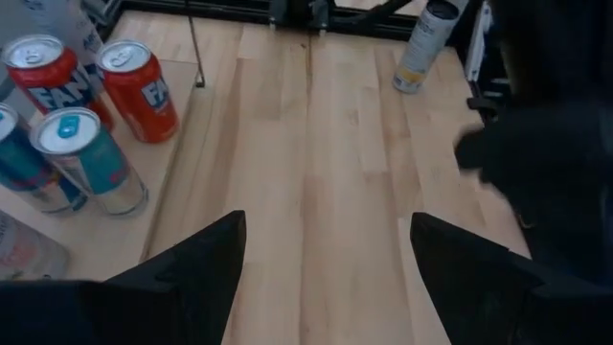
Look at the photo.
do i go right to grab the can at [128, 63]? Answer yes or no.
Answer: No
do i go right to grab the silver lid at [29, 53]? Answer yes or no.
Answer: No
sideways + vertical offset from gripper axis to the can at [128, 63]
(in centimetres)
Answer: Left 21.0 cm, up 5.5 cm
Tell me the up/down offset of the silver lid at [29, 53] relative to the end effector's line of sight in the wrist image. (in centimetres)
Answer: Up 6.6 cm
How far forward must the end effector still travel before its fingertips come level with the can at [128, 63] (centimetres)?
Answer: Roughly 26.4 cm
